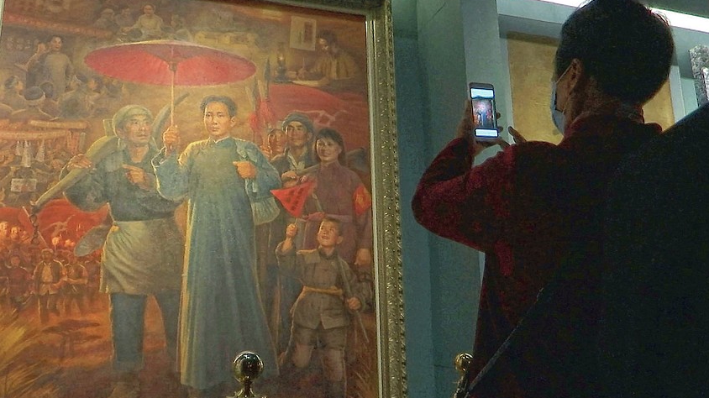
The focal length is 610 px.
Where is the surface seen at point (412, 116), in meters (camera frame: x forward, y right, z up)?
(2.99, 0.29, 0.41)

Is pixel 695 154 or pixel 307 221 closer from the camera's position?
pixel 695 154

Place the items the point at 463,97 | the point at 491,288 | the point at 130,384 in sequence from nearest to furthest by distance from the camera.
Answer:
the point at 491,288, the point at 130,384, the point at 463,97

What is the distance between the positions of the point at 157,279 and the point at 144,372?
1.13 ft

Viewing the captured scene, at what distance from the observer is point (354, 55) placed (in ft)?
9.37

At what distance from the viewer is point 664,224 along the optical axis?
78cm

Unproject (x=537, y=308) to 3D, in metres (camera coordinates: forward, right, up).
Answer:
(1.07, 0.32, -0.19)

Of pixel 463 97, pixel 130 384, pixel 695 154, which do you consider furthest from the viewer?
pixel 463 97

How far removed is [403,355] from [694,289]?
195 cm

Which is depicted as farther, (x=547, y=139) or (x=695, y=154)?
(x=547, y=139)

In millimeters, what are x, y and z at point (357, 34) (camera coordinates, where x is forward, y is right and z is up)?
(2887, 14, 781)

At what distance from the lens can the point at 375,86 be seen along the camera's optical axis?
283cm

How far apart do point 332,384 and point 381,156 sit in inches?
39.4

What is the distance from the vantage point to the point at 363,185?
2724mm

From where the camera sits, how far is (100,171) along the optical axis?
240cm

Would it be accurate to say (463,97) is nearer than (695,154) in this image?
No

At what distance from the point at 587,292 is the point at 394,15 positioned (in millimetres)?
2340

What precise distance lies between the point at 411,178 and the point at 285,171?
0.63m

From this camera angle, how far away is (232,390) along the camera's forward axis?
94.1 inches

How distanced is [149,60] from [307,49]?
685mm

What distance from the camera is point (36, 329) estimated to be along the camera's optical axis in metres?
2.23

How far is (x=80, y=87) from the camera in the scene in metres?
2.44

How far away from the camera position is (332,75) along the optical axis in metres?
2.80
